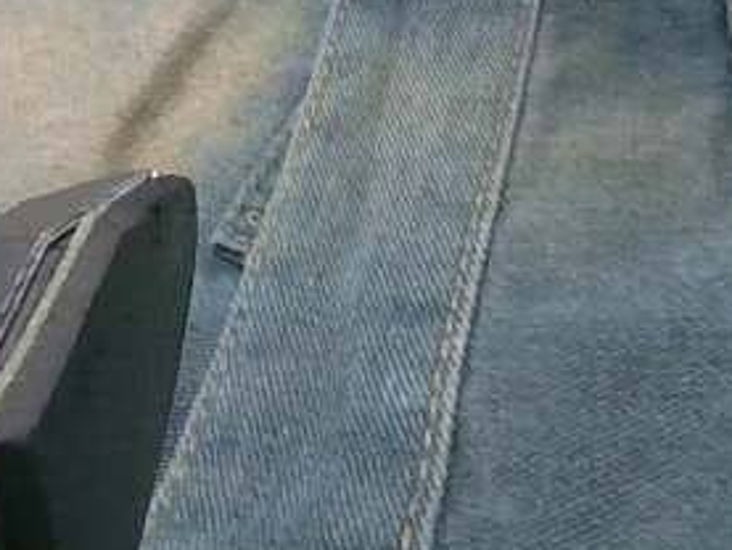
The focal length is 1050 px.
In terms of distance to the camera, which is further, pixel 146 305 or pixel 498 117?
pixel 498 117

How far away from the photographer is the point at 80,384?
2.72 inches

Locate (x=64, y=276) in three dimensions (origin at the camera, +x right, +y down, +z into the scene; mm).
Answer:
(-21, 0, 73)

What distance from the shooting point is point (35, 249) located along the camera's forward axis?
74 millimetres

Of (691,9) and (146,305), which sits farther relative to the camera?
(691,9)

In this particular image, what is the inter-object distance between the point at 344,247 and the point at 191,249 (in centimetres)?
8.3

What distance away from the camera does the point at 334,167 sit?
0.195 meters

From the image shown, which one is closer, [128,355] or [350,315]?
[128,355]

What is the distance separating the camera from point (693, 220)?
0.175m

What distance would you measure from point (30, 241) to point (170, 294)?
0.062 feet

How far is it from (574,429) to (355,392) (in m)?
0.034

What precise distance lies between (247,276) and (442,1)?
75mm

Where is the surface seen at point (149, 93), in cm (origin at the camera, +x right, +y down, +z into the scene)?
(-4.5, -3.8, 21.8)

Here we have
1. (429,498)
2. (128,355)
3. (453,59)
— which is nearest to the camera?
(128,355)

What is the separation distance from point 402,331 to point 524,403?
2.3 cm

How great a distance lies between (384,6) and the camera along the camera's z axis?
217 mm

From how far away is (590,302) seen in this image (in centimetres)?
16.8

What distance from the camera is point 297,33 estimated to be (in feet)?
0.720

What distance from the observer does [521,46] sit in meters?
0.205

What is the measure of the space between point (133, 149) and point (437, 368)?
8.6 centimetres

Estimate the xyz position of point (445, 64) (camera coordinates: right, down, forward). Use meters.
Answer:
(0.016, -0.042, 0.206)

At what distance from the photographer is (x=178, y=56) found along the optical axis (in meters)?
0.221

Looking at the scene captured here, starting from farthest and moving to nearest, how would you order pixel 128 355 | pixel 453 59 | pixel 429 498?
pixel 453 59
pixel 429 498
pixel 128 355
